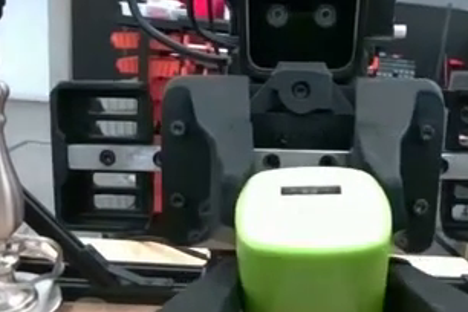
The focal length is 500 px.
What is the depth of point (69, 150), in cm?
18.8
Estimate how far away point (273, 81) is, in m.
0.180
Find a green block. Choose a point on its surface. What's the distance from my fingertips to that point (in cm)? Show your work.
Where the fingertips would meet: pixel (310, 278), depth ≈ 10.9 cm
Green block: pixel (312, 210), depth ≈ 9.2 cm
Forward = object depth − fingertip depth = 9.2 − 10.9 = -1.7 cm
Right of the fingertips ≈ -0.1 cm
Down from the fingertips ≈ -1.6 cm
Distance = √(forward² + right² + down²) = √((-1.7)² + (-0.1)² + (-1.6)²) = 2.3 cm
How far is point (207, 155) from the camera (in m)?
0.162
